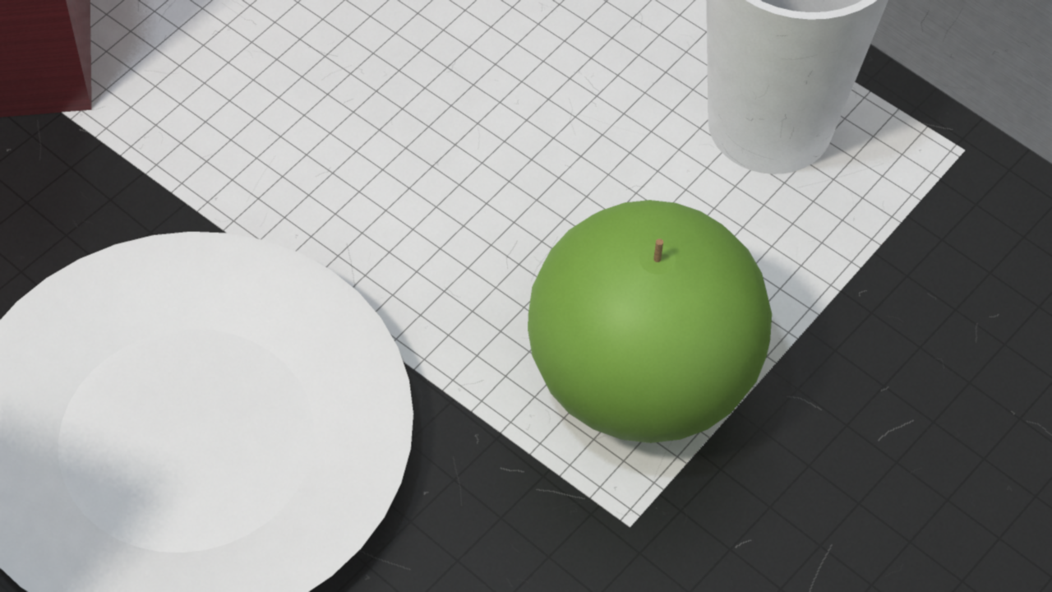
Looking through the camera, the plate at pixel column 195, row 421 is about 77 centimetres away.
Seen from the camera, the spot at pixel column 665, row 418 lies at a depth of 73 centimetres.
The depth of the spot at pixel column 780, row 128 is 81 centimetres.
